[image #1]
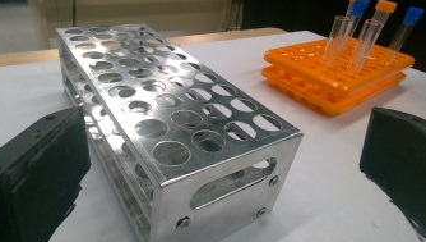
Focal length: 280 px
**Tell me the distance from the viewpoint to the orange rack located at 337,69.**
~36.9 centimeters

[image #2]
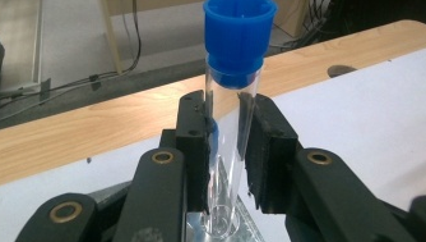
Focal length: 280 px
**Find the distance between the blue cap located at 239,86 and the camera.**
~7.6 centimeters

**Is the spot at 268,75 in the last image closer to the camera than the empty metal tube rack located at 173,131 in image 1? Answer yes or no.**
no

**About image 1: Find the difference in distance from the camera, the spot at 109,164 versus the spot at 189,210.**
~5.1 centimeters

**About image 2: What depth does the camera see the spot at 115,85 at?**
~146.2 centimeters

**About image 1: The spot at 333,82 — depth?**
~33.0 centimeters

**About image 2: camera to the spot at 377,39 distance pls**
~47.9 centimeters

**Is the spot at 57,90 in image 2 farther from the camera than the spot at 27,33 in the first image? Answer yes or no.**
no

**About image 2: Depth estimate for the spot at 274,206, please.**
~8.8 centimeters

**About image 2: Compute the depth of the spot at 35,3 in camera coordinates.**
~231.6 centimeters

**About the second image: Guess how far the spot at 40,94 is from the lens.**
~139.2 centimeters

